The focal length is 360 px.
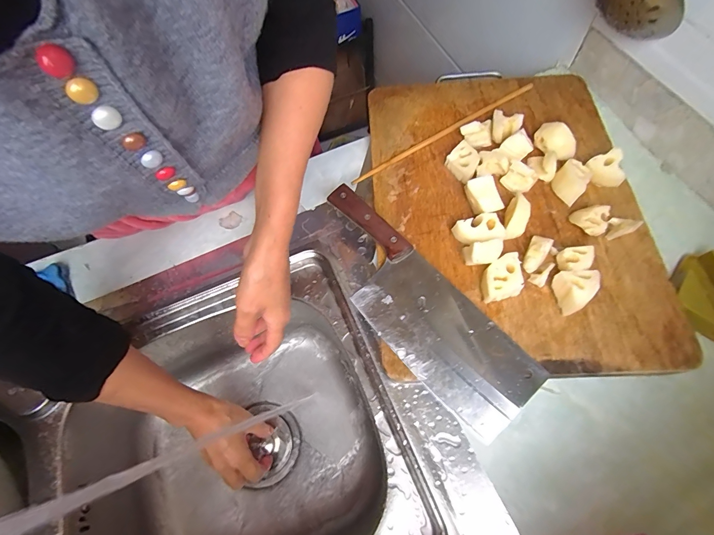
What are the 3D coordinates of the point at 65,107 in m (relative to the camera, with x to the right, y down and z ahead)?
(-0.155, -0.085, 0.191)

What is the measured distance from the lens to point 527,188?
0.44 m

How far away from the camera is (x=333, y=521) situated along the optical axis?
471mm

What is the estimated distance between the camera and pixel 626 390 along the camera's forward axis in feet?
1.20

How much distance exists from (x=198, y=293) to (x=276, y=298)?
0.14m

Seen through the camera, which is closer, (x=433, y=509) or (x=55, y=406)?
(x=433, y=509)

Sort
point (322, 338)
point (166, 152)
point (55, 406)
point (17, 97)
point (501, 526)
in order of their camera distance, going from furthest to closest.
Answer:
point (322, 338), point (55, 406), point (501, 526), point (166, 152), point (17, 97)

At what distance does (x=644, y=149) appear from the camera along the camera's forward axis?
1.621 feet

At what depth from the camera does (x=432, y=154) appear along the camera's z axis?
472 mm

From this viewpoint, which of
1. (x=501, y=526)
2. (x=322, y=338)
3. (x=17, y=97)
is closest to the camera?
(x=17, y=97)

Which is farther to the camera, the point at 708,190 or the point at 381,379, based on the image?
the point at 708,190

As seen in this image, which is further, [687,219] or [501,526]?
[687,219]

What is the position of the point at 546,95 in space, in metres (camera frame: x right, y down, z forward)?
(0.263, -0.240, 0.498)

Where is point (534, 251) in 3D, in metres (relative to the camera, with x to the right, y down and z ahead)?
(0.189, -0.017, 0.381)

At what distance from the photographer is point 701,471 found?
0.34m

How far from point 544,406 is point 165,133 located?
412 millimetres

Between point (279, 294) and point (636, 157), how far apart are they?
0.52 meters

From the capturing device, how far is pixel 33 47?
6.73 inches

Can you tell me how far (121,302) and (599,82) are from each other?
28.37 inches

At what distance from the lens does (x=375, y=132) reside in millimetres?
495

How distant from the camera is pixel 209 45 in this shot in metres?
0.22

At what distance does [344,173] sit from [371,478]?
423 millimetres

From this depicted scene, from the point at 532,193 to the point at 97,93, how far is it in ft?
1.44
